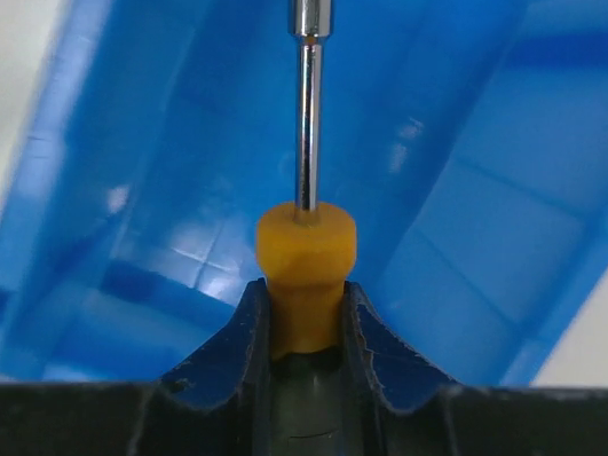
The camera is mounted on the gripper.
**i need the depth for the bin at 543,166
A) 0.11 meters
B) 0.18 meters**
B)

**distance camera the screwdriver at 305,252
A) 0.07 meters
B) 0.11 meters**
B)

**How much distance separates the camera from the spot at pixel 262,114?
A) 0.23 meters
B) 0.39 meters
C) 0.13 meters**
A)

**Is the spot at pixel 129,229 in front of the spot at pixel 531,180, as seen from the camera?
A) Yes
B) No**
B)

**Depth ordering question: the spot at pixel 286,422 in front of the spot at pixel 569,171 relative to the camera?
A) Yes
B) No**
A)

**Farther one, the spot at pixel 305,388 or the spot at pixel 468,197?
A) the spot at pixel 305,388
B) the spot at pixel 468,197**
B)

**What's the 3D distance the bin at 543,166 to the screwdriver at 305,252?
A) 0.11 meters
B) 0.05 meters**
A)

